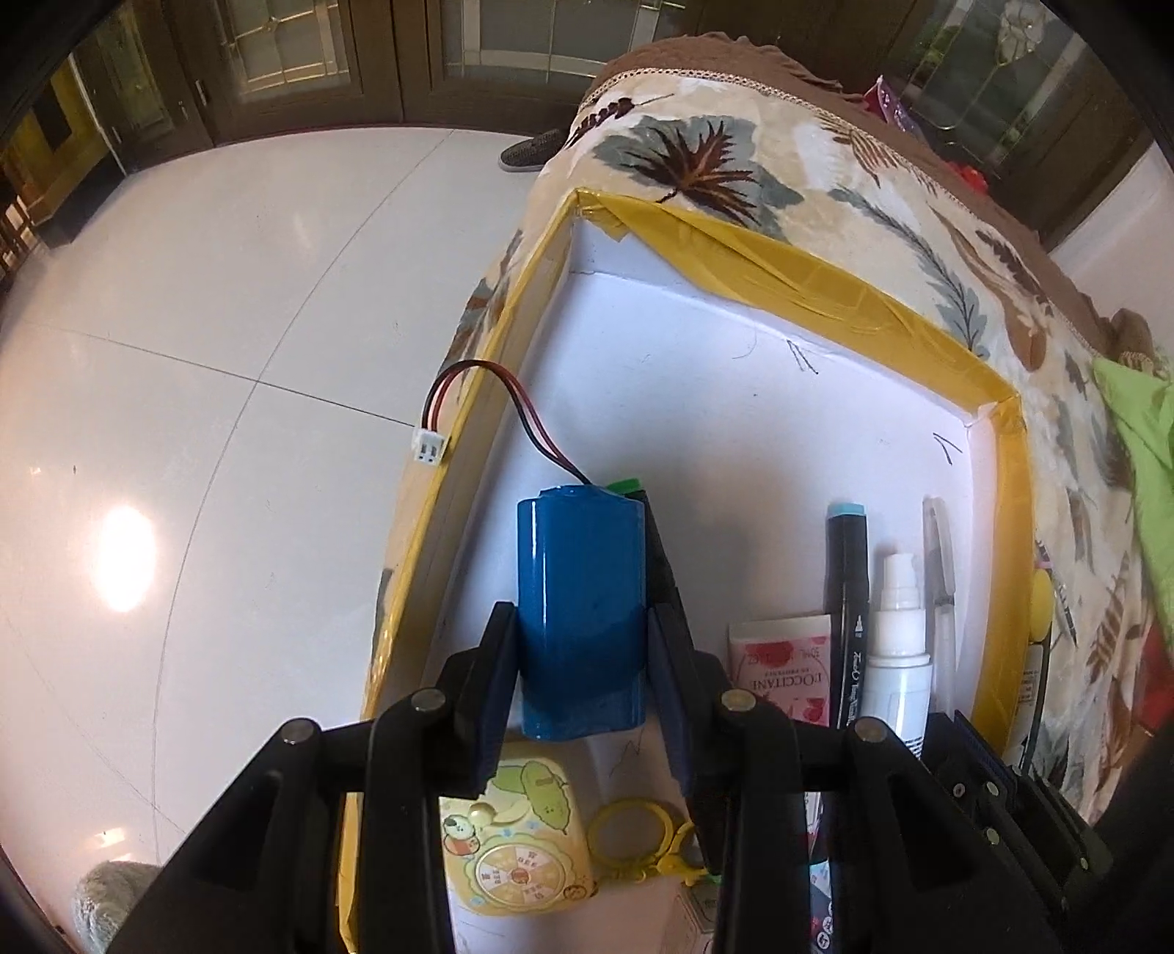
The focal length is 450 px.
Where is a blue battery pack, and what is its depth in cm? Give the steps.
Location: (580, 538)
Endpoints: (519, 613), (645, 611)
Span in pixels = sqrt((645 - 519)**2 + (613 - 611)**2) = 126 px
Real span ~ 3.3 cm
Depth = focal length * real span / span in pixels = 450 * 3.3 / 126 = 11.8 cm
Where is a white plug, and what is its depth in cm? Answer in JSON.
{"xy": [425, 445], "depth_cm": 11.0}
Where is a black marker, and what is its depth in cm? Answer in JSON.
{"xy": [845, 521], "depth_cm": 14.4}
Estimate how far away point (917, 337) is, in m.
0.146
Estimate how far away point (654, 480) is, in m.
0.152
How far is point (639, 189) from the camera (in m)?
0.207
